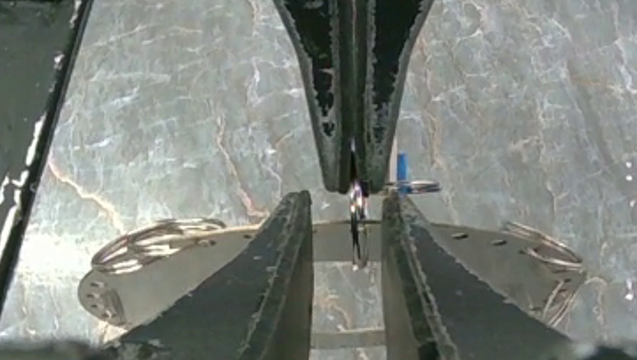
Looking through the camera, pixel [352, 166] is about 5.7 inches away.
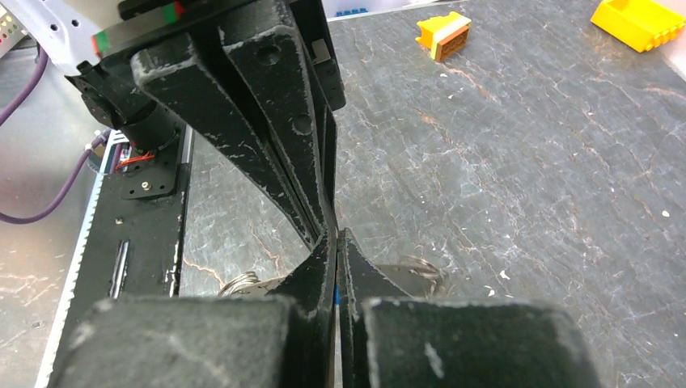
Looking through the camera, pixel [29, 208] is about 18.0 inches away.
